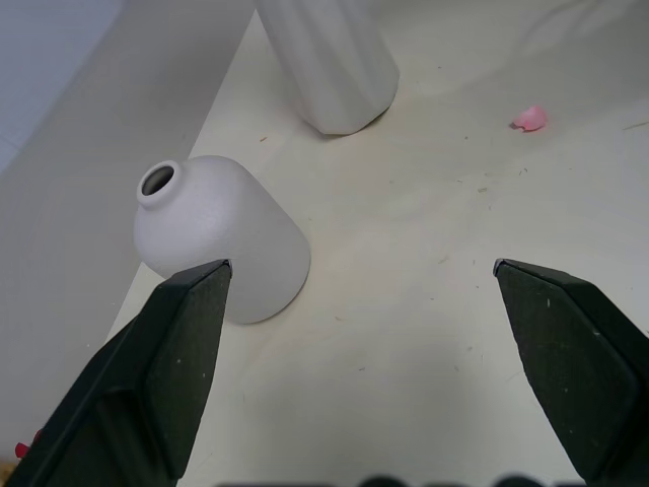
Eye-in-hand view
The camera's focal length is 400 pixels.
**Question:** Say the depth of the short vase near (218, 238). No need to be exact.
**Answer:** About 0.19 meters.

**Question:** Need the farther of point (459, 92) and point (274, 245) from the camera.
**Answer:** Point (459, 92).

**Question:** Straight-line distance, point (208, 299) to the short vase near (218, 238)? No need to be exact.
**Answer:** About 0.11 meters.

